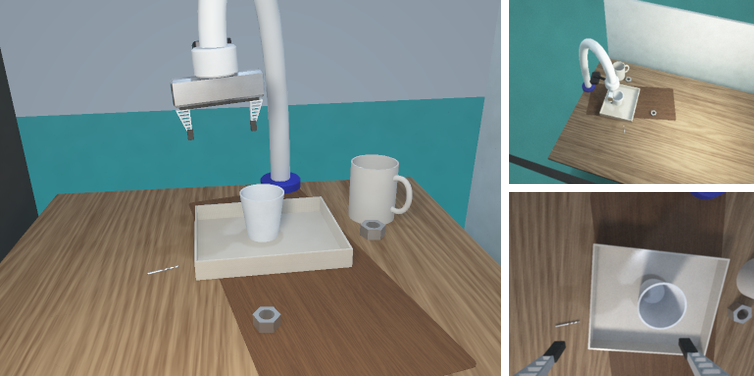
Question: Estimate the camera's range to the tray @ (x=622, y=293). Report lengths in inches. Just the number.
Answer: 12.5

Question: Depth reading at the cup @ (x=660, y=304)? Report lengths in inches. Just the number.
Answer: 12.2

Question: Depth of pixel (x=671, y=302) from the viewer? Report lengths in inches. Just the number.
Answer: 11.2

